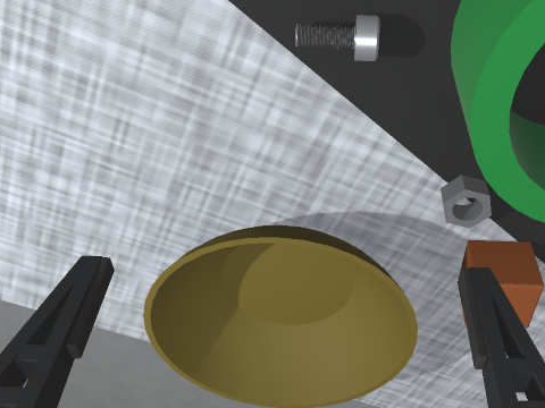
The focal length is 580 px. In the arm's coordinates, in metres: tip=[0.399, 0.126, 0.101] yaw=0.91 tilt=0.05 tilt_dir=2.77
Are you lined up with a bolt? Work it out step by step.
Bolt: at (354, 36)
Going straight down, the gripper lands at: (311, 70)
Error right in the image ≈ 0.015 m
Error up in the image ≈ 0.019 m
Image right, in the arm's axes = (cos(yaw), sin(yaw)) = (cos(0.91), sin(0.91)) = (0.614, 0.790)
Image up, in the arm's axes = (-sin(yaw), cos(yaw)) = (-0.790, 0.614)
Move = error right × image right + error up × image up = 0.015 × (0.614, 0.790) + 0.019 × (-0.790, 0.614) = (-0.006, 0.024) m
New position = tip + move = (0.399, 0.126) + (-0.006, 0.024) = (0.393, 0.150) m
Length of the move = √((-0.006)² + 0.024²) = 0.025 m
Lined up (within 0.02 m)? 0.025 ≥ 0.02, so no
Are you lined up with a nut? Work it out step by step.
Nut: at (468, 211)
Going straight down, the gripper lands at: (311, 70)
Error right in the image ≈ 0.069 m
Error up in the image ≈ -0.061 m
Image right, in the arm's axes = (cos(yaw), sin(yaw)) = (cos(0.91), sin(0.91)) = (0.614, 0.790)
Image up, in the arm's axes = (-sin(yaw), cos(yaw)) = (-0.790, 0.614)
Move = error right × image right + error up × image up = 0.069 × (0.614, 0.790) + (-0.061) × (-0.790, 0.614) = (0.091, 0.017) m
New position = tip + move = (0.399, 0.126) + (0.091, 0.017) = (0.490, 0.143) m
Length of the move = √(0.091² + 0.017²) = 0.093 m
Lined up (within 0.02 m)? 0.093 ≥ 0.02, so no
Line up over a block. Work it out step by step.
Block: at (509, 272)
Going straight down, the gripper lands at: (311, 70)
Error right in the image ≈ 0.088 m
Error up in the image ≈ -0.082 m
Image right, in the arm's axes = (cos(yaw), sin(yaw)) = (cos(0.91), sin(0.91)) = (0.614, 0.790)
Image up, in the arm's axes = (-sin(yaw), cos(yaw)) = (-0.790, 0.614)
Move = error right × image right + error up × image up = 0.088 × (0.614, 0.790) + (-0.082) × (-0.790, 0.614) = (0.119, 0.019) m
New position = tip + move = (0.399, 0.126) + (0.119, 0.019) = (0.518, 0.145) m
Length of the move = √(0.119² + 0.019²) = 0.121 m
Lined up before moving (within 0.02 m)? 0.121 ≥ 0.02, so no
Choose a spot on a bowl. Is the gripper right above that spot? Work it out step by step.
Bowl: at (281, 319)
Going straight down, the gripper lands at: (311, 70)
Error right in the image ≈ -0.015 m
Error up in the image ≈ -0.142 m
Image right, in the arm's axes = (cos(yaw), sin(yaw)) = (cos(0.91), sin(0.91)) = (0.614, 0.790)
Image up, in the arm's axes = (-sin(yaw), cos(yaw)) = (-0.790, 0.614)
Move = error right × image right + error up × image up = -0.015 × (0.614, 0.790) + (-0.142) × (-0.790, 0.614) = (0.103, -0.099) m
New position = tip + move = (0.399, 0.126) + (0.103, -0.099) = (0.502, 0.027) m
Length of the move = √(0.103² + (-0.099)²) = 0.143 m
Lined up (within 0.02 m)? 0.143 ≥ 0.02, so no
